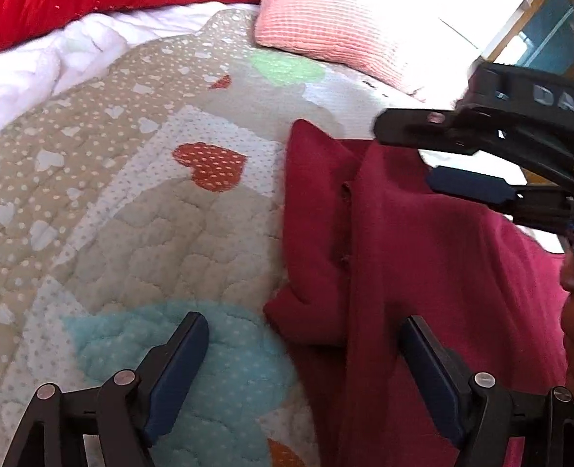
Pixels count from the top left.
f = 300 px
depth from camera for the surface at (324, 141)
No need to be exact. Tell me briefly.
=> Close to 8 inches.
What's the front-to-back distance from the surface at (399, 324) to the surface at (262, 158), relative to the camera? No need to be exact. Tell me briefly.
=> 3 inches more distance.
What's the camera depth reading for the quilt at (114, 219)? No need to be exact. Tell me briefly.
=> About 5 inches from the camera.
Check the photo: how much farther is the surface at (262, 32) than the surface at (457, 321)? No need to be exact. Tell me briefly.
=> Roughly 6 inches.
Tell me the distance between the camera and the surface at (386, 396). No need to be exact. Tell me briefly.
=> Roughly 4 inches from the viewpoint.
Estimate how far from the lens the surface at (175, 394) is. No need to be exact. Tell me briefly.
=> 3 inches, roughly.
